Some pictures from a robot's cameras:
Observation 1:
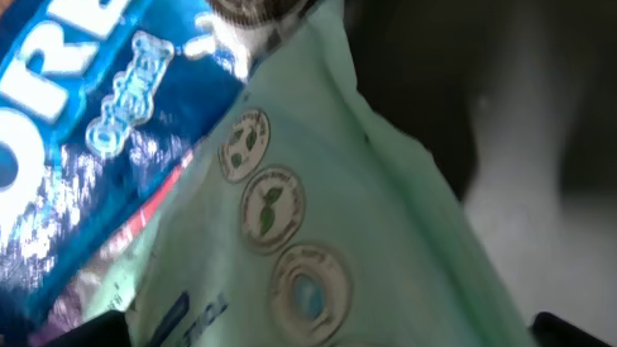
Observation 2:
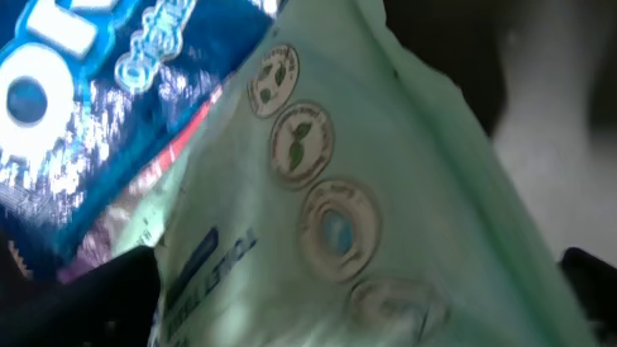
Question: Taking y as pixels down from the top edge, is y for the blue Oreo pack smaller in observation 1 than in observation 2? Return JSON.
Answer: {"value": "no"}

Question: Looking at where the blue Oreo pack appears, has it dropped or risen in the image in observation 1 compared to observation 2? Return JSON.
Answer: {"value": "dropped"}

